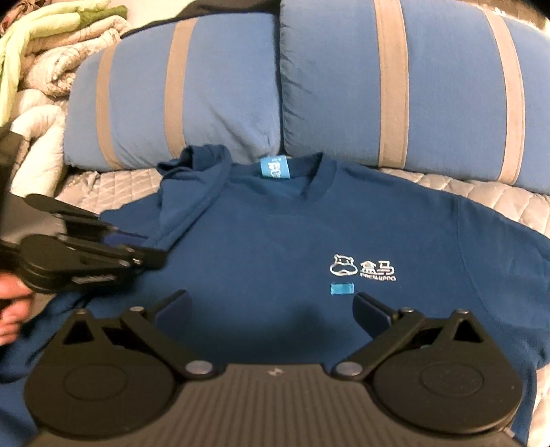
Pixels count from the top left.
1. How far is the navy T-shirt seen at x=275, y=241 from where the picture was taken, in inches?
Approximately 10.0in
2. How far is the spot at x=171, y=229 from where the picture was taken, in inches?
Approximately 9.9in
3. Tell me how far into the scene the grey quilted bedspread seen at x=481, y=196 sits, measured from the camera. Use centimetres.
Approximately 25.4cm
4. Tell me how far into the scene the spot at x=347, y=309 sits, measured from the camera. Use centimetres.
Approximately 18.5cm
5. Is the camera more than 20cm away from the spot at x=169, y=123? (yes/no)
Yes
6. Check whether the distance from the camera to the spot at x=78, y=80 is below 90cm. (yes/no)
Yes
